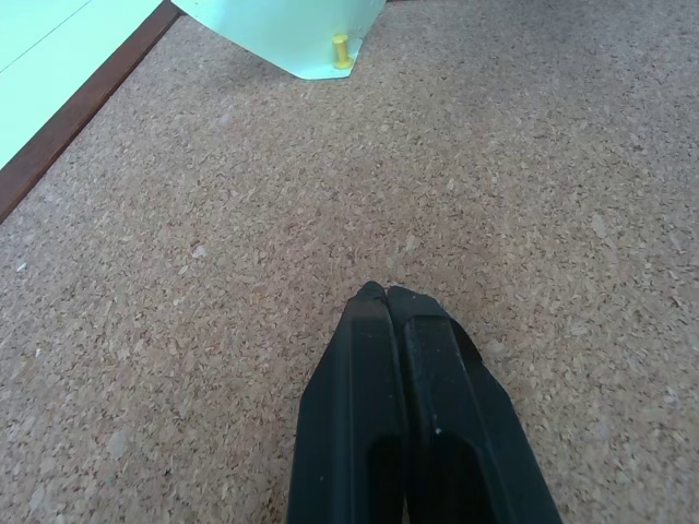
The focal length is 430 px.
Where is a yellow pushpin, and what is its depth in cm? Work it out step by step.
Position in the image: (343, 62)
Edge pixels: (341, 33), (344, 68)
Size in pixels = sqrt((344 - 341)^2 + (68 - 33)^2) = 35 px
Actual size: about 1.3 cm
Depth = focal length * actual size / size in pixels = 430 * 1.3 / 35 = 16.0 cm
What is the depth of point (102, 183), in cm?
15.2
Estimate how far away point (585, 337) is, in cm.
9.6
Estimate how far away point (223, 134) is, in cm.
16.0
